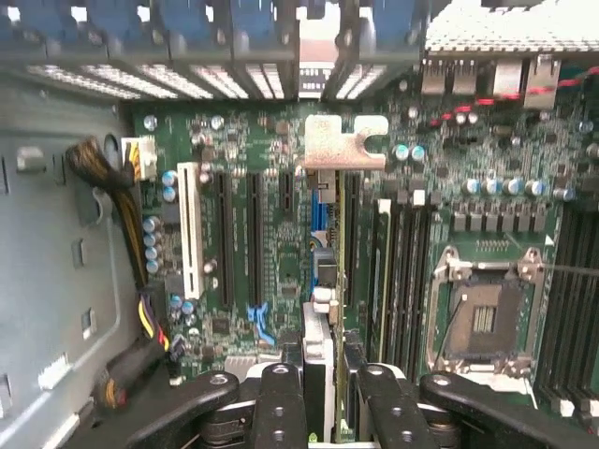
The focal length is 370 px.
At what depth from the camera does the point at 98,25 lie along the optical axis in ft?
0.359

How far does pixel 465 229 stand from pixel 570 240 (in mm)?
71

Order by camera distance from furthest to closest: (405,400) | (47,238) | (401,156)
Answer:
(401,156), (47,238), (405,400)

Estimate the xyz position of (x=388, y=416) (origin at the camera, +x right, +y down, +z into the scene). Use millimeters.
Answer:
(20, 41, 80)

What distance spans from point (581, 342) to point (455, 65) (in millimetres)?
211

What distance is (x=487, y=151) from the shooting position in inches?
9.08

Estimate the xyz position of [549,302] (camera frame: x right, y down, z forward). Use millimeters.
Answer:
(173, 51, 251)

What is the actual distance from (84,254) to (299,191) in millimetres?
126

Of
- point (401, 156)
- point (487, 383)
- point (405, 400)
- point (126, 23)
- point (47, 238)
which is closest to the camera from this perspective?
point (405, 400)

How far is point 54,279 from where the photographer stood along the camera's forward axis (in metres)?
0.167

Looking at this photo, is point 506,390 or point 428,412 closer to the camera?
point 428,412

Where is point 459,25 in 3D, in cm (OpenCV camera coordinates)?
(6.6, -8.4, 15.0)

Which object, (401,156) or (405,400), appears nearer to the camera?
(405,400)

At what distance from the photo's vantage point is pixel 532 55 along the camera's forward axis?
18.8 cm

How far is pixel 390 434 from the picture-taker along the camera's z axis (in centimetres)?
7.4

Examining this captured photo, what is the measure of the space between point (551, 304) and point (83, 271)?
293 millimetres

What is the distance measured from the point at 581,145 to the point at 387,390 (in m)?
0.228

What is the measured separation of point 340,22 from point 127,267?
0.636 ft

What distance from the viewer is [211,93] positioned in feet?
0.637

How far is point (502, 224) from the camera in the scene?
233 millimetres

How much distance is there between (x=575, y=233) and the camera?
9.43 inches

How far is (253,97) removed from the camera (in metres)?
0.213

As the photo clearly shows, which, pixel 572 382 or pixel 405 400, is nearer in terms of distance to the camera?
pixel 405 400
